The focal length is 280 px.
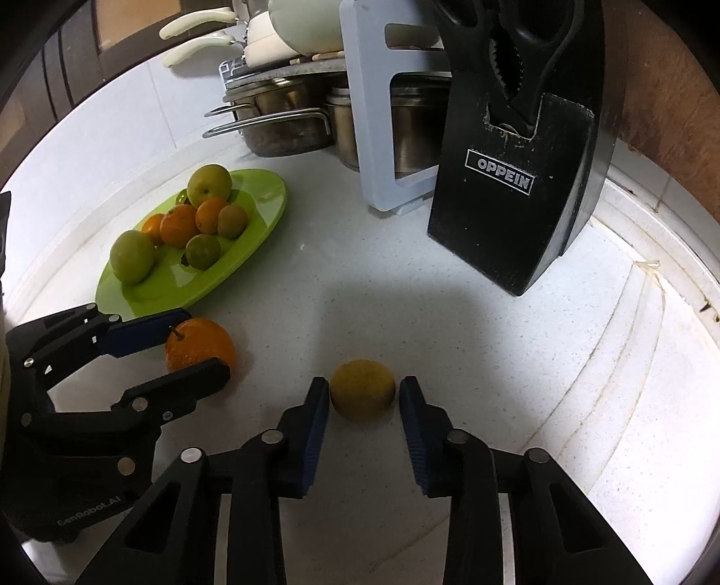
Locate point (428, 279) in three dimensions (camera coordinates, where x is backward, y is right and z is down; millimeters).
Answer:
(-171, 40, -18)

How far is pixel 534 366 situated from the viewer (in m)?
0.128

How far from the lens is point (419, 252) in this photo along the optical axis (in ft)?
0.612

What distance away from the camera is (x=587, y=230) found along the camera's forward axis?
7.55 inches

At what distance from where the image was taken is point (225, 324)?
165 millimetres

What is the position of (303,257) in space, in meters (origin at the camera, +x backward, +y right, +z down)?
(-0.194, -0.044, -0.037)

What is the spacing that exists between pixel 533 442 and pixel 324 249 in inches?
7.11

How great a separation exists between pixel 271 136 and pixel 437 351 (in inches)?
13.19

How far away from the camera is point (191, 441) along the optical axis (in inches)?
4.66

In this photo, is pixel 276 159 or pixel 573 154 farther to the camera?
pixel 276 159

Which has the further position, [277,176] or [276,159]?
[276,159]

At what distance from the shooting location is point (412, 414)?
0.306 feet

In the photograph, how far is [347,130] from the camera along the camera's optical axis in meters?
0.234

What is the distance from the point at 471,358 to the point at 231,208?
0.207 meters

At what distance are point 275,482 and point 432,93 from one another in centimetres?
26.1

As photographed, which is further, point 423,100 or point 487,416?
point 423,100

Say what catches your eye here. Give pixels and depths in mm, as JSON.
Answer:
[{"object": "plate", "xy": [266, 198], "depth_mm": 226}, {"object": "small yellow fruit", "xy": [362, 389], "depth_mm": 109}]

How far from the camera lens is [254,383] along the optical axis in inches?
5.46
